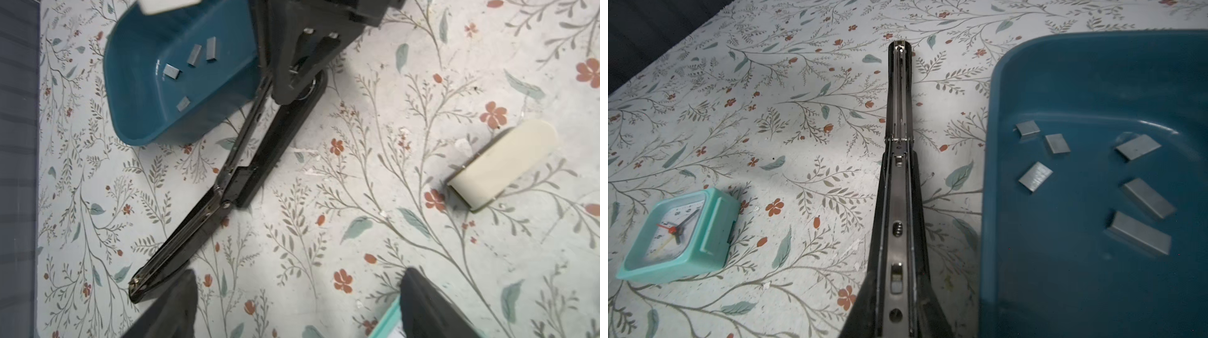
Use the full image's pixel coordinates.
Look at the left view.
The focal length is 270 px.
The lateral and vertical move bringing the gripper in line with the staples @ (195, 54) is 4.8 inches to the left and 0.5 inches up.
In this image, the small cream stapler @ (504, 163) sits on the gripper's right.
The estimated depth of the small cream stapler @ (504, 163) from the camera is 6.6 inches.
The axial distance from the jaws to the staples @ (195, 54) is 11.0 inches.
